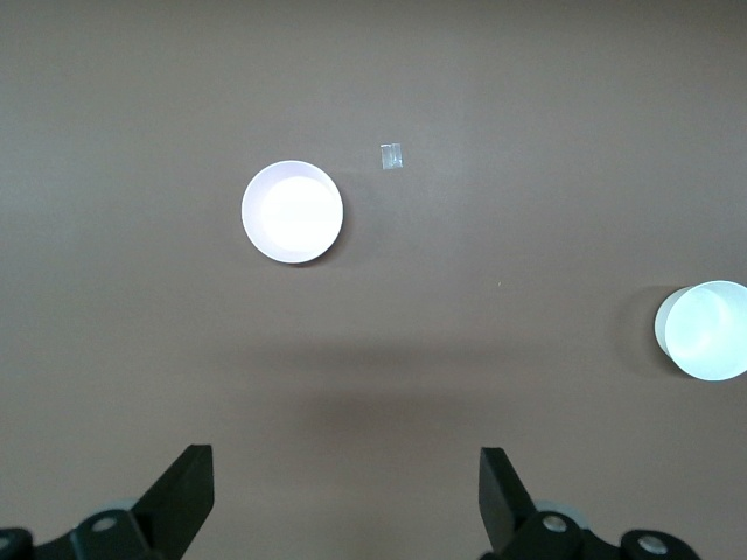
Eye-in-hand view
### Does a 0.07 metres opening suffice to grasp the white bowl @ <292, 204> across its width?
No.

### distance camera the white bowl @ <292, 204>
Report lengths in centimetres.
The white bowl @ <292, 204> has a depth from the camera of 56.1 centimetres.

